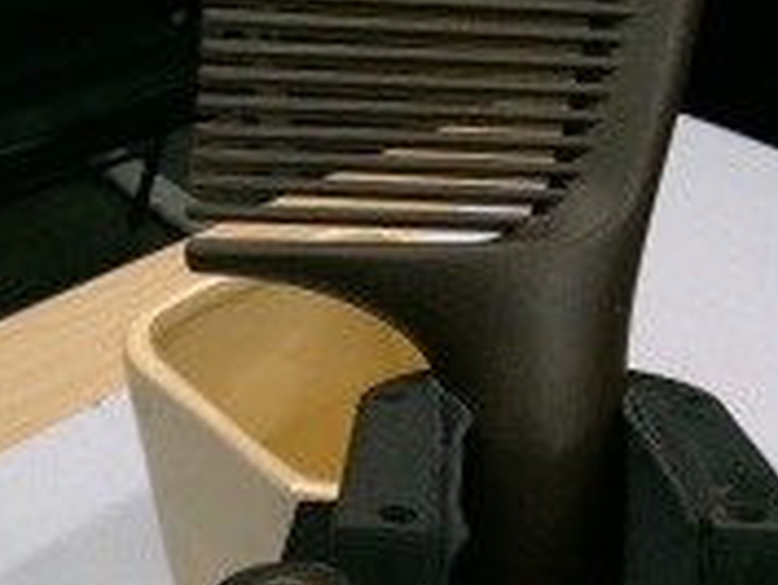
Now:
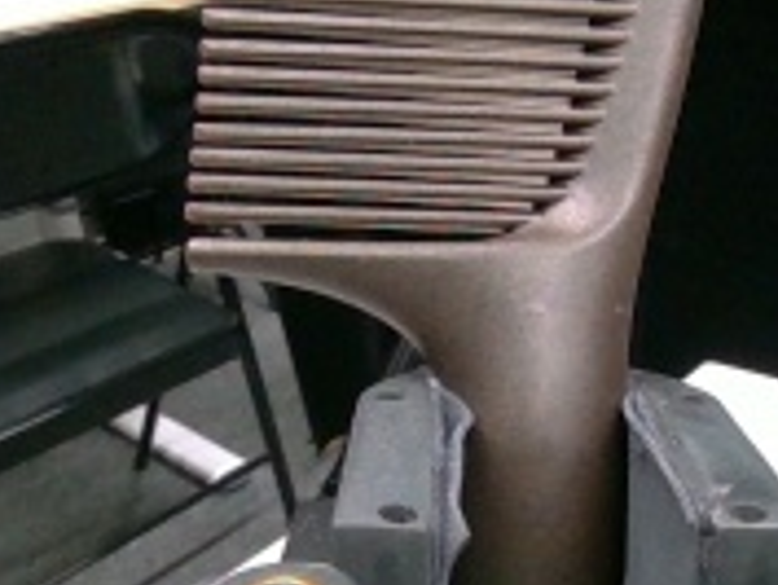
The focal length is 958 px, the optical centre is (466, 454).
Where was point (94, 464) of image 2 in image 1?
[90, 216]
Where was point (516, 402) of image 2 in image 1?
moved
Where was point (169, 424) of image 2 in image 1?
[165, 184]
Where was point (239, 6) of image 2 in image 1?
moved
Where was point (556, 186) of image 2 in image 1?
moved
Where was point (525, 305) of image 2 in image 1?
moved
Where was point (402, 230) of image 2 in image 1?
moved
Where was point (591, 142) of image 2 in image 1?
moved
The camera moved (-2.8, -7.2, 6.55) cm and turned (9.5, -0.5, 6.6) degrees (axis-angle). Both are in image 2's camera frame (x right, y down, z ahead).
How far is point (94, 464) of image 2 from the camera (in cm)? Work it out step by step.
Match in image 1: (90, 216)
Lens distortion: small
Corrected for the turn = (90, 216) rotated by (-9.5, 0.5, -6.6) degrees = (93, 422)
Shift in y = 422 - 464 = -42 px
Pixels from centre = 422 - 454 = -32 px
Depth = (focal length · move down - pixels from centre · move ahead) / shift = (958 · (-7.2) - (-32) · 6.55) / (-42) = (-6897.6 - (-209.6)) / (-42) = -6688 / (-42) = 159.2 cm
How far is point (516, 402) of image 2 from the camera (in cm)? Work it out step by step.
Match in image 1: it moved, so can't triangulate
Estimated depth ≈ 9.9 cm
